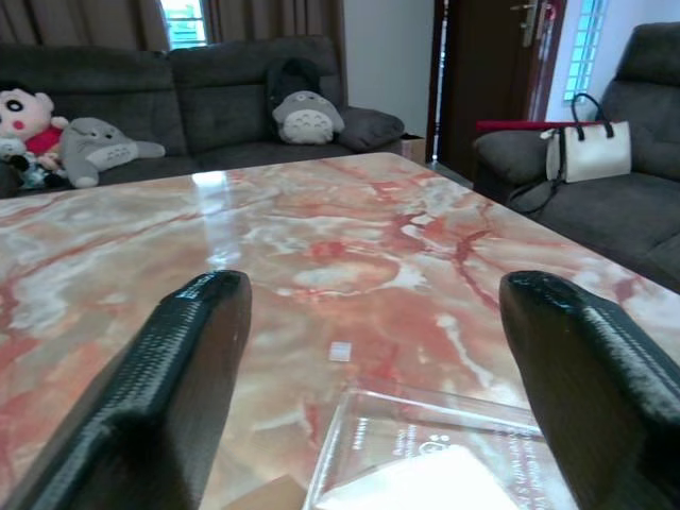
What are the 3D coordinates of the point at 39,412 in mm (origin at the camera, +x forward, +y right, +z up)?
(254, -179, -94)

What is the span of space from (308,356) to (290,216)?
0.251 metres

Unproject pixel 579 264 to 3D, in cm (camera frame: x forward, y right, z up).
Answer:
(39.5, 21.8, -0.9)

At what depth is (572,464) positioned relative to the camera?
0.074 metres

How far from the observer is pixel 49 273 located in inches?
15.93

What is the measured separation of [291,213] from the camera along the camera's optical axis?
0.520 metres

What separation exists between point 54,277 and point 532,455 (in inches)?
16.22

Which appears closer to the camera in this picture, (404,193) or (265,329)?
(265,329)

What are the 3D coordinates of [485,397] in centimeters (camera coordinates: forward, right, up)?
(25.2, 8.4, -8.5)

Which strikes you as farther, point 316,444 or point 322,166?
point 322,166

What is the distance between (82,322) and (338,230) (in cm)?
25.4

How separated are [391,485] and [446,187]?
46.1cm

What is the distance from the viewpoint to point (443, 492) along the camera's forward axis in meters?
0.200

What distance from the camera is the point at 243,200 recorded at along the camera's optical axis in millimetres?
568

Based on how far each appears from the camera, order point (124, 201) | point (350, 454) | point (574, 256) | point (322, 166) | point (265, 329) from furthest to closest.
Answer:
point (322, 166), point (124, 201), point (574, 256), point (265, 329), point (350, 454)

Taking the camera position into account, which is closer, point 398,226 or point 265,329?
point 265,329

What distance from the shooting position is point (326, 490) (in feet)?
0.668

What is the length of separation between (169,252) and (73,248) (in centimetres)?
11.1

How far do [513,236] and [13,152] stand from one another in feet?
5.599

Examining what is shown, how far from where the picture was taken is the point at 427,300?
34.6cm

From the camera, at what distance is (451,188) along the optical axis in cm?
59.5

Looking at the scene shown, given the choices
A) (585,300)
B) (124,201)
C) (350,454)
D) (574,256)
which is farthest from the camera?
(124,201)

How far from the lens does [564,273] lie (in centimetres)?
38.1
